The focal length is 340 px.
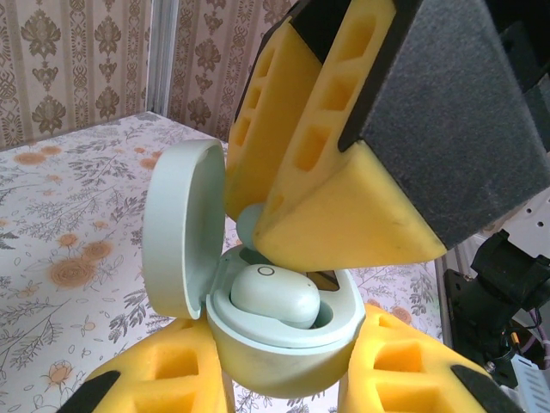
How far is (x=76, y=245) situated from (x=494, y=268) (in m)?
0.514

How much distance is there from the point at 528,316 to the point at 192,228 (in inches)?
23.31

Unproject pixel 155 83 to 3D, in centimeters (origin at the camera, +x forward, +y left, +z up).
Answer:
(82.9, 30.4, 30.6)

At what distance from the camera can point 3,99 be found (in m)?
0.529

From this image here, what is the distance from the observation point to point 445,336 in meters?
0.440

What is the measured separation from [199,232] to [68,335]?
0.303 metres

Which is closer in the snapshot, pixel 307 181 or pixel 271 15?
pixel 307 181

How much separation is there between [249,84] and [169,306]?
0.078 metres

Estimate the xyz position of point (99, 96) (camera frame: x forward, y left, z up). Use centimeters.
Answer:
(70.5, 38.0, 23.4)

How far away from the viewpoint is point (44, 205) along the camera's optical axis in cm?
44.4

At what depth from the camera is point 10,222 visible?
0.404 m

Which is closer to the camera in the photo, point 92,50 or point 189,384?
point 189,384

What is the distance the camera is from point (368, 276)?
0.504 meters

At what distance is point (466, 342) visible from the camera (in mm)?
432

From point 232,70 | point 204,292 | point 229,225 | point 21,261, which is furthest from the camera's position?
point 232,70

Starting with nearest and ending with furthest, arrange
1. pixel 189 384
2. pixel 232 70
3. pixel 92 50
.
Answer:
1. pixel 189 384
2. pixel 92 50
3. pixel 232 70

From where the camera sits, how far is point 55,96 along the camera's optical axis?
0.610 m

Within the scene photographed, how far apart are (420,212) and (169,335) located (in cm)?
6.1

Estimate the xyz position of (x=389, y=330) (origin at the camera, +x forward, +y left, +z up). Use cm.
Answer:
(7.8, -2.6, -2.9)

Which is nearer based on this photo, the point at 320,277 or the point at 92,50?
the point at 320,277

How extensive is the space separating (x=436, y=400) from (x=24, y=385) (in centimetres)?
32.9

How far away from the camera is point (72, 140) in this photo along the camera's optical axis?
60.2 cm

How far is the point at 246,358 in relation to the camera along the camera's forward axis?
0.073m
